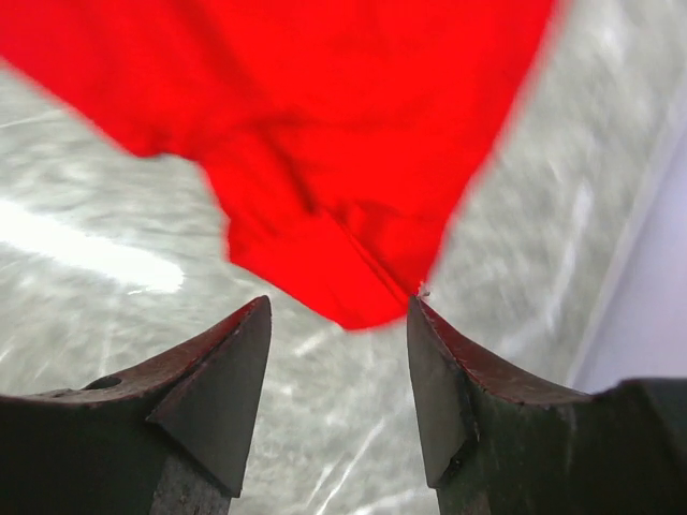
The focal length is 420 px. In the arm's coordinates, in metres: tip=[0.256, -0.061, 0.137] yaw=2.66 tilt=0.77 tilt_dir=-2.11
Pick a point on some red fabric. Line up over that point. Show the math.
Red fabric: at (339, 122)
Where the gripper would land: (334, 263)
Offset right in the picture ≈ 0.003 m
Offset up in the picture ≈ 0.090 m
Picture right, in the arm's axes = (cos(yaw), sin(yaw)) = (cos(2.66), sin(2.66)) = (-0.886, 0.463)
Picture up, in the arm's axes = (-sin(yaw), cos(yaw)) = (-0.463, -0.886)
Move = offset right × picture right + offset up × picture up = 0.003 × (-0.886, 0.463) + 0.090 × (-0.463, -0.886) = (-0.044, -0.078) m
Goal = tip + move = (0.256, -0.061) + (-0.044, -0.078) = (0.212, -0.139) m
Length of the move = √((-0.044)² + (-0.078)²) = 0.090 m
Lined up already (within 0.02 m)? 0.090 ≥ 0.02, so no
